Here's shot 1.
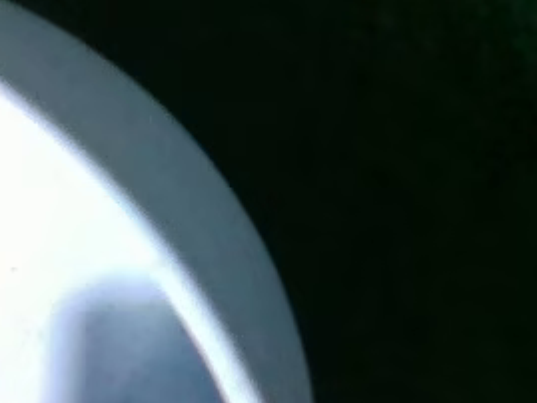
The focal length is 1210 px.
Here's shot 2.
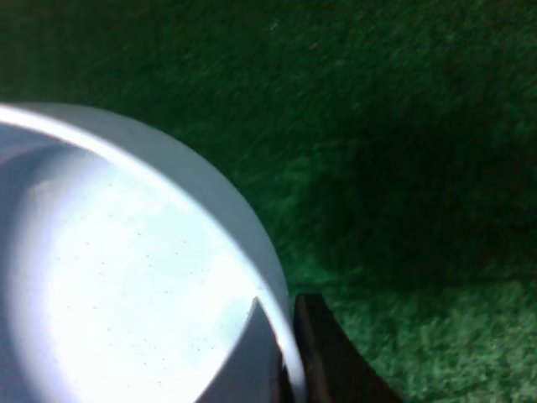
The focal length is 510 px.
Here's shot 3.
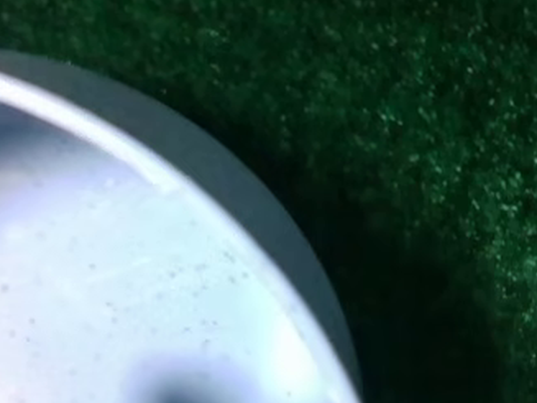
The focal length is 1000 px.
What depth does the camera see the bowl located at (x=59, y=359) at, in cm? 16.3
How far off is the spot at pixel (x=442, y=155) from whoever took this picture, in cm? 15.5
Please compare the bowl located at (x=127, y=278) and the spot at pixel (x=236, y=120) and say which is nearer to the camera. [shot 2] bowl located at (x=127, y=278)
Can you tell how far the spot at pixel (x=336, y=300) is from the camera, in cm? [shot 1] 14.9
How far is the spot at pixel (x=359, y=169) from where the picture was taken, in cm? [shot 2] 30.5
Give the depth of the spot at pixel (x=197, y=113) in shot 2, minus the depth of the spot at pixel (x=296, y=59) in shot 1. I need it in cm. 15.7
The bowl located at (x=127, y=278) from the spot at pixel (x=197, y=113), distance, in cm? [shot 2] 17.0
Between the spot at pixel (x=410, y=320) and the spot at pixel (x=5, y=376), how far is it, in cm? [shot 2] 24.1
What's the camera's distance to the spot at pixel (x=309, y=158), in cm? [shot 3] 15.6
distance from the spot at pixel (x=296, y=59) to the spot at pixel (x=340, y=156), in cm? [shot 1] 1.3
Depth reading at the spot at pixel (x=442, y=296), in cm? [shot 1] 14.8
